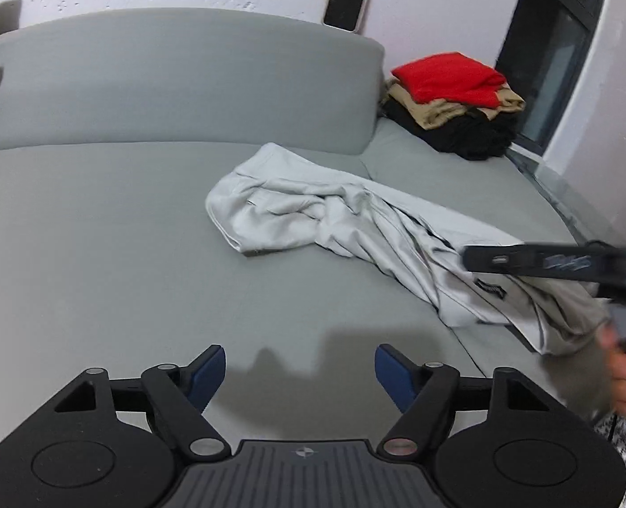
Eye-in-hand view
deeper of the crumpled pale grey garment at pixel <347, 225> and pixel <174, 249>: The crumpled pale grey garment at pixel <347, 225>
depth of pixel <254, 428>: 16.0 cm
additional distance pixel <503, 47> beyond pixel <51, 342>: 46.8 cm
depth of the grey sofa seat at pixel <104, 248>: 25.7 cm
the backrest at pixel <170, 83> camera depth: 45.6 cm
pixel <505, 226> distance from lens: 35.5 cm
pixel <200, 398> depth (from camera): 9.9 cm
